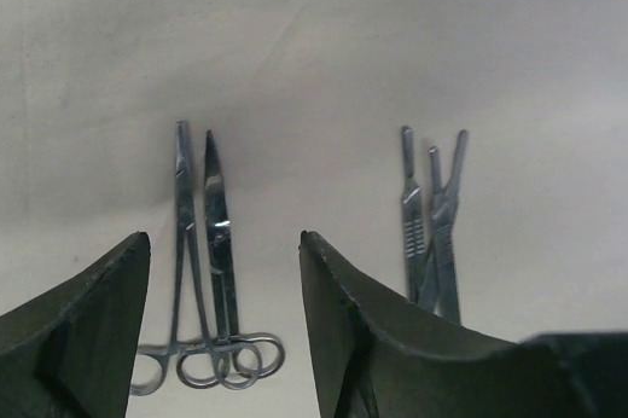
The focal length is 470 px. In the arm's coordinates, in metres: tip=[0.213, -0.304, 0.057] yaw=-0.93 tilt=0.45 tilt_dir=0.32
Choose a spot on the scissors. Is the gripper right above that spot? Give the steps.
Scissors: pixel (224, 349)
Spot straight below the gripper: (213, 179)
Error right in the image: about 0.003 m
Error up in the image: about -0.091 m
Image right, in the arm's axes = (cos(yaw), sin(yaw)) = (cos(-0.93), sin(-0.93)) = (0.598, -0.802)
Image up, in the arm's axes = (-sin(yaw), cos(yaw)) = (0.802, 0.598)
Move = error right * image right + error up * image up = 0.003 * (0.598, -0.802) + (-0.091) * (0.802, 0.598) = (-0.071, -0.057) m
Goal = tip + move = (0.213, -0.304) + (-0.071, -0.057) = (0.142, -0.361) m
Distance to move = sqrt((-0.071)^2 + (-0.057)^2) = 0.091 m
Lined up (within 0.02 m)? 0.091 >= 0.02, so no
